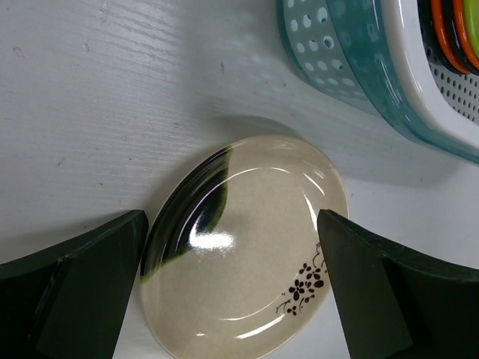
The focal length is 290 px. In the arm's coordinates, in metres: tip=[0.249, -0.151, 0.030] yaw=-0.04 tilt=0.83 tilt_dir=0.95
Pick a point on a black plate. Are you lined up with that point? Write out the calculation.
Black plate: at (450, 26)
Going straight down, the gripper lands at: (212, 205)
Offset right in the picture ≈ 0.154 m
Offset up in the picture ≈ 0.105 m
Picture right, in the arm's axes = (cos(yaw), sin(yaw)) = (cos(-0.04), sin(-0.04)) = (0.999, -0.040)
Picture up, in the arm's axes = (-sin(yaw), cos(yaw)) = (0.040, 0.999)
Move = offset right × picture right + offset up × picture up = 0.154 × (0.999, -0.040) + 0.105 × (0.040, 0.999) = (0.158, 0.099) m
New position = tip + move = (0.249, -0.151) + (0.158, 0.099) = (0.407, -0.052) m
Length of the move = √(0.158² + 0.099²) = 0.186 m
Lined up (within 0.02 m)? 0.186 ≥ 0.02, so no
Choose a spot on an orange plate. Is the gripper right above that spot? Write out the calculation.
Orange plate: at (443, 40)
Going straight down, the gripper lands at: (212, 205)
Offset right in the picture ≈ 0.157 m
Offset up in the picture ≈ 0.098 m
Picture right, in the arm's axes = (cos(yaw), sin(yaw)) = (cos(-0.04), sin(-0.04)) = (0.999, -0.040)
Picture up, in the arm's axes = (-sin(yaw), cos(yaw)) = (0.040, 0.999)
Move = offset right × picture right + offset up × picture up = 0.157 × (0.999, -0.040) + 0.098 × (0.040, 0.999) = (0.161, 0.092) m
New position = tip + move = (0.249, -0.151) + (0.161, 0.092) = (0.410, -0.059) m
Length of the move = √(0.161² + 0.092²) = 0.185 m
Lined up (within 0.02 m)? 0.185 ≥ 0.02, so no
